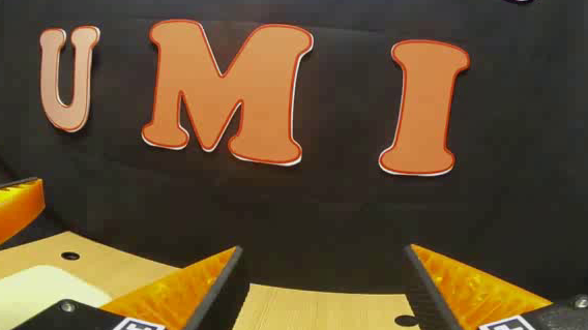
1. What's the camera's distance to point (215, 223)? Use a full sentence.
In camera coordinates, point (215, 223) has a depth of 687 millimeters.
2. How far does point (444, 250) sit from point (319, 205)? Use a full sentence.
The 3D distance between point (319, 205) and point (444, 250) comes to 285 millimeters.
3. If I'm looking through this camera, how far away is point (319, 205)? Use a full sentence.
In this image, the depth of point (319, 205) is roughly 642 millimeters.
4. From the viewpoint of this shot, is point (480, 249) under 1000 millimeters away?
yep
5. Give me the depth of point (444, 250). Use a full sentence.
Point (444, 250) sits 637 millimeters from the camera.
